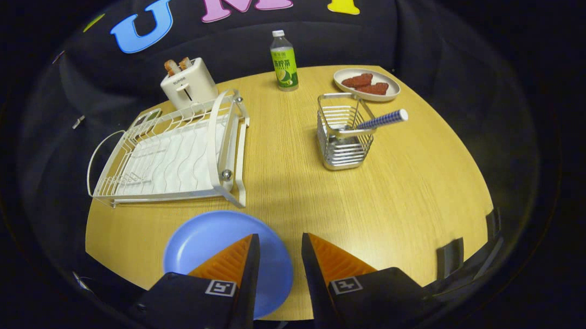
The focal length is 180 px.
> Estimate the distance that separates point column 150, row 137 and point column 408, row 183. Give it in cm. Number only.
66.0
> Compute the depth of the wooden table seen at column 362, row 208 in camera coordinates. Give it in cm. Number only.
24.5
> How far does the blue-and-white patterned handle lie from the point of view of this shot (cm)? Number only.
19.2
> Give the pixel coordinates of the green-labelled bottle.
column 284, row 61
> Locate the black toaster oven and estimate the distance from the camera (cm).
Not in the image
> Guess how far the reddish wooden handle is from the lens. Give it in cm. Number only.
No reddish wooden handle visible
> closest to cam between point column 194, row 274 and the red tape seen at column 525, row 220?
Not in frame
